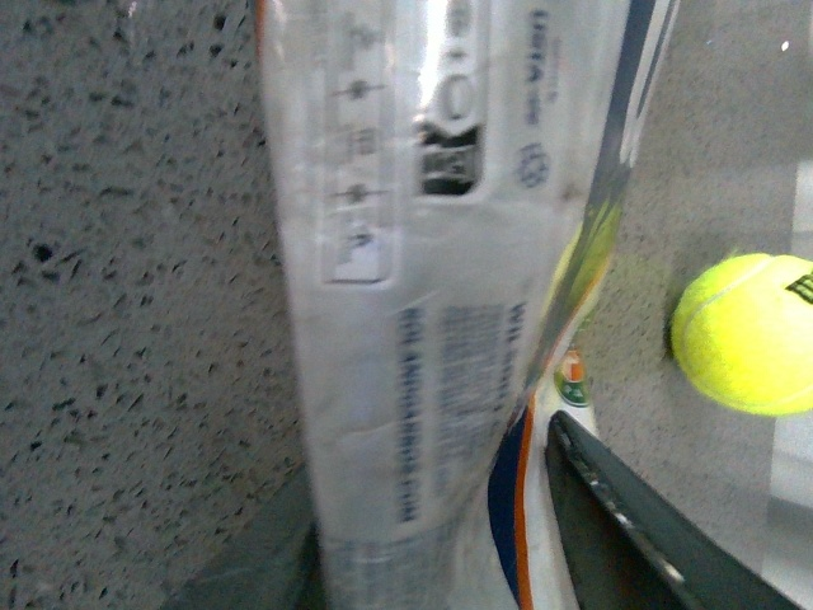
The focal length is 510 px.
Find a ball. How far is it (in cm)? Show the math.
Position in the image: (743, 317)
Endpoints: (741, 256), (741, 409)
Apparent span = 409 − 256 = 153 px
True span ≈ 6.2 cm
Distance from the camera = focal length × true span ÷ apparent span = 510 × 6.2 ÷ 153 = 20.7 cm
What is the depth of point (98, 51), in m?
0.084
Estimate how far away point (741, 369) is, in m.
0.191
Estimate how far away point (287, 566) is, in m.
0.061
